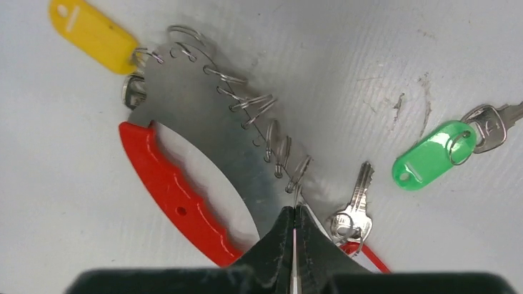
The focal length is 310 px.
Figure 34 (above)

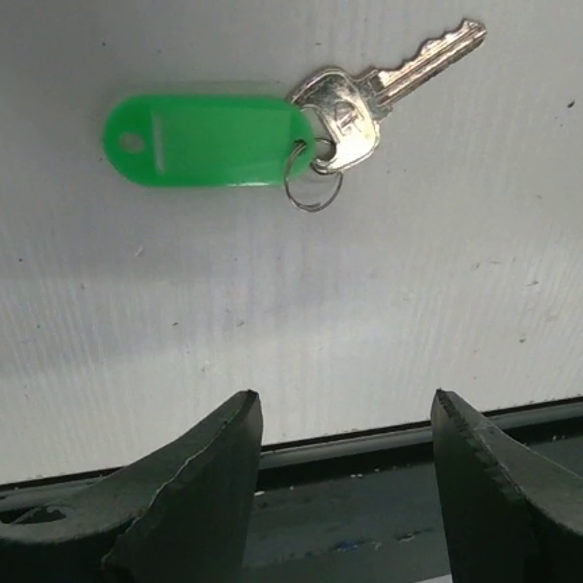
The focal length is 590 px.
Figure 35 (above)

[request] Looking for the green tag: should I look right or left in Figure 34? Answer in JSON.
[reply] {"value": "right"}
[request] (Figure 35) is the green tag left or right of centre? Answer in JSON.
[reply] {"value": "left"}
